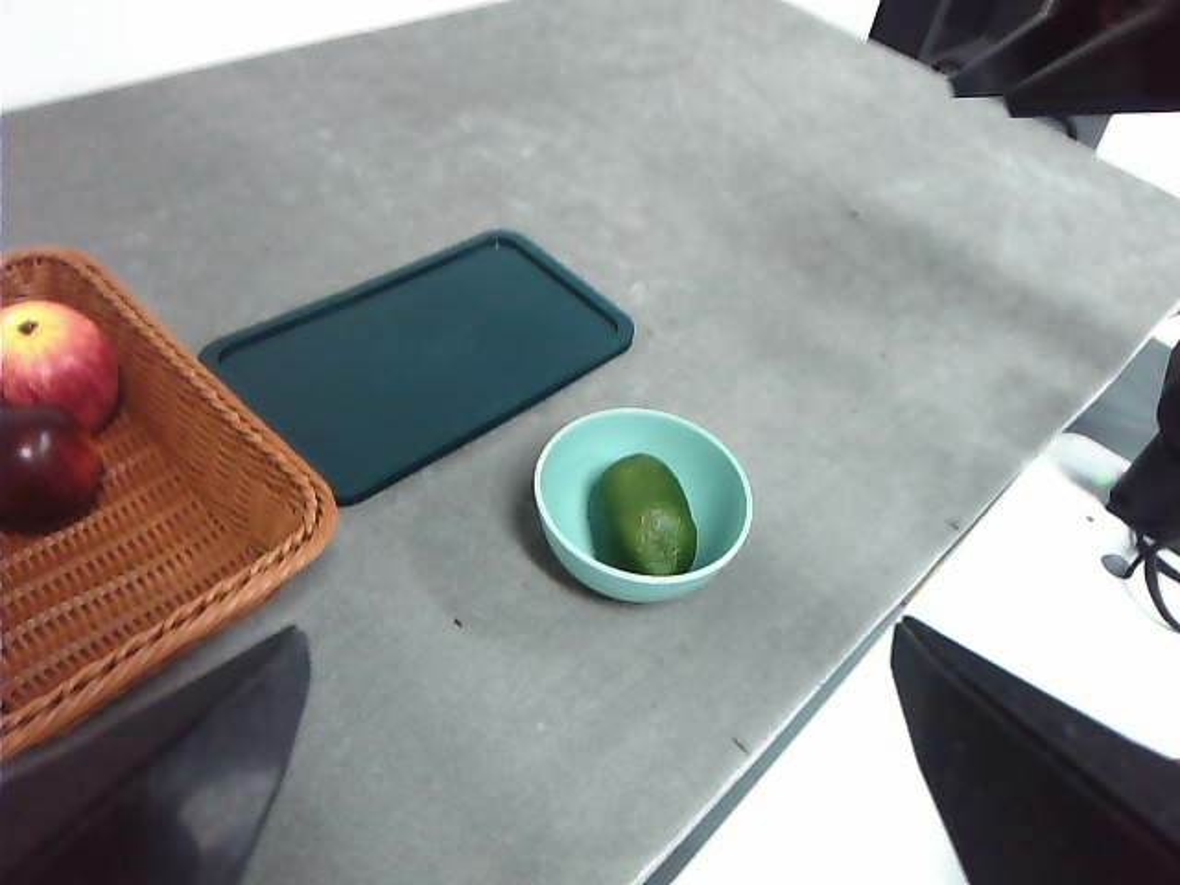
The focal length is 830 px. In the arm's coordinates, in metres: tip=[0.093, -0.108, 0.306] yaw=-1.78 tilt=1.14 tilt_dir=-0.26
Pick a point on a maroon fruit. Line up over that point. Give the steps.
Maroon fruit: at (50, 465)
Where the gripper would land: below the picture
Offset right in the picture: about -0.251 m
Offset up in the picture: about 0.219 m
Picture right, in the arm's axes = (cos(yaw), sin(yaw)) = (cos(-1.78), sin(-1.78)) = (-0.208, -0.978)
Picture up, in the arm's axes = (-sin(yaw), cos(yaw)) = (0.978, -0.208)
Move = offset right * picture right + offset up * picture up = -0.251 * (-0.208, -0.978) + 0.219 * (0.978, -0.208) = (0.266, 0.200) m
Target = tip + move = (0.093, -0.108) + (0.266, 0.200) = (0.359, 0.092) m
Length of the move = sqrt(0.266^2 + 0.200^2) = 0.333 m
Lined up before the move (within 0.02 m)? 0.333 >= 0.02, so no
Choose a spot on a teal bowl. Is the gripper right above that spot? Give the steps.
Teal bowl: at (572, 461)
Where the gripper would land: below the picture
Offset right in the picture: about 0.007 m
Offset up in the picture: about 0.270 m
Picture right, in the arm's axes = (cos(yaw), sin(yaw)) = (cos(-1.78), sin(-1.78)) = (-0.208, -0.978)
Picture up, in the arm's axes = (-sin(yaw), cos(yaw)) = (0.978, -0.208)
Move = offset right * picture right + offset up * picture up = 0.007 * (-0.208, -0.978) + 0.270 * (0.978, -0.208) = (0.263, -0.063) m
Target = tip + move = (0.093, -0.108) + (0.263, -0.063) = (0.356, -0.171) m
Length of the move = sqrt(0.263^2 + (-0.063)^2) = 0.270 m
Lined up (within 0.02 m)? 0.270 >= 0.02, so no
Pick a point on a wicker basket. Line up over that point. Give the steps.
Wicker basket: at (211, 511)
Where the gripper would land: below the picture
Offset right in the picture: about -0.190 m
Offset up in the picture: about 0.235 m
Picture right, in the arm's axes = (cos(yaw), sin(yaw)) = (cos(-1.78), sin(-1.78)) = (-0.208, -0.978)
Picture up, in the arm's axes = (-sin(yaw), cos(yaw)) = (0.978, -0.208)
Move = offset right * picture right + offset up * picture up = -0.190 * (-0.208, -0.978) + 0.235 * (0.978, -0.208) = (0.269, 0.137) m
Target = tip + move = (0.093, -0.108) + (0.269, 0.137) = (0.362, 0.029) m
Length of the move = sqrt(0.269^2 + 0.137^2) = 0.302 m
Lined up before the move (within 0.02 m)? 0.302 >= 0.02, so no
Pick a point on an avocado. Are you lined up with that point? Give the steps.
Avocado: at (640, 517)
Where the gripper would land: below the picture
Offset right in the picture: about 0.044 m
Offset up in the picture: about 0.223 m
Picture right, in the arm's axes = (cos(yaw), sin(yaw)) = (cos(-1.78), sin(-1.78)) = (-0.208, -0.978)
Picture up, in the arm's axes = (-sin(yaw), cos(yaw)) = (0.978, -0.208)
Move = offset right * picture right + offset up * picture up = 0.044 * (-0.208, -0.978) + 0.223 * (0.978, -0.208) = (0.209, -0.089) m
Target = tip + move = (0.093, -0.108) + (0.209, -0.089) = (0.302, -0.197) m
Length of the move = sqrt(0.209^2 + (-0.089)^2) = 0.227 m
Lined up (within 0.02 m)? 0.227 >= 0.02, so no
